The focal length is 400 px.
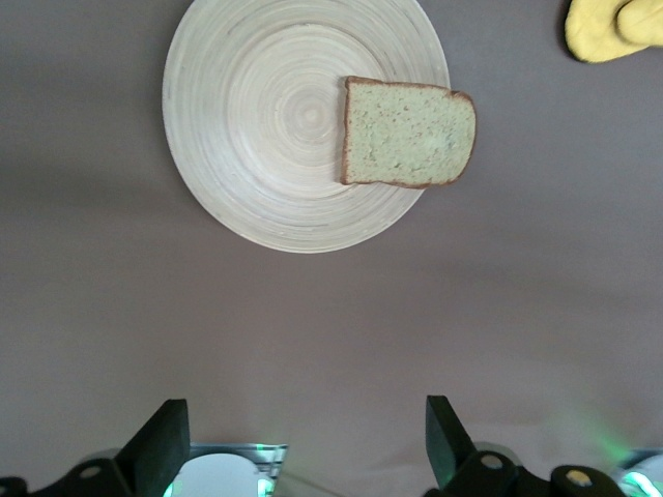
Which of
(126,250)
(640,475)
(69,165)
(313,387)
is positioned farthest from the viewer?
(640,475)

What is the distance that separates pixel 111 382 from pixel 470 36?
2.078 feet

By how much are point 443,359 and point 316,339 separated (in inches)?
9.03

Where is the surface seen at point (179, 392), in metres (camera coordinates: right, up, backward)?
(-0.225, -0.203, -0.579)

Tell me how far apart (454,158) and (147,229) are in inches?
14.18

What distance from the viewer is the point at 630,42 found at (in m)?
0.48

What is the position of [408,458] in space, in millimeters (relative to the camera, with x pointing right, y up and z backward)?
(142, -396, -770)

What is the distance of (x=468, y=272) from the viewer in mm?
599

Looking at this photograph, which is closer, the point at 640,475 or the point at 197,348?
the point at 197,348

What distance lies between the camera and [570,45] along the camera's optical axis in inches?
18.37

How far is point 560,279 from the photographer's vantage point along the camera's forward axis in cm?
64.5

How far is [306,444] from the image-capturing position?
689mm

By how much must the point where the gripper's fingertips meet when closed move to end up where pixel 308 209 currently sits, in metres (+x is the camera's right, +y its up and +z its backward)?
(-0.021, 0.114, -0.315)

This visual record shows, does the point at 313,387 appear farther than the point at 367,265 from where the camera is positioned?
Yes

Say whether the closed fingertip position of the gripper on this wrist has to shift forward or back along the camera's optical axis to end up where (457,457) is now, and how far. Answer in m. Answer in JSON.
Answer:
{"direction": "back", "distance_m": 0.052}

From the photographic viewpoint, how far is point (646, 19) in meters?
0.46

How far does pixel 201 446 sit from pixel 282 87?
21.73 inches

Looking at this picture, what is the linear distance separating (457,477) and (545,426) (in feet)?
2.92

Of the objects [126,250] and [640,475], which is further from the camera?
[640,475]

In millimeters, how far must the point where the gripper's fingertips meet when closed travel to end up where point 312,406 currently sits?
521

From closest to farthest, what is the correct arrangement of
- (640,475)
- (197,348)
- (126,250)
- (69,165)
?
(69,165), (126,250), (197,348), (640,475)

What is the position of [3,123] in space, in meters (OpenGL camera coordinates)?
(-0.324, 0.127, -0.389)

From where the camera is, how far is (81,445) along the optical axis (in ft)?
1.91

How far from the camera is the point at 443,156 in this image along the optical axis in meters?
0.44

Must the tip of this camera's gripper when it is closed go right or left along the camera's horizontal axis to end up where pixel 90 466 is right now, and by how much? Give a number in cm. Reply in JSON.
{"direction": "left", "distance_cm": 5.4}

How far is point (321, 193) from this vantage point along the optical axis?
481mm

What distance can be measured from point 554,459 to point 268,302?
78.8 centimetres
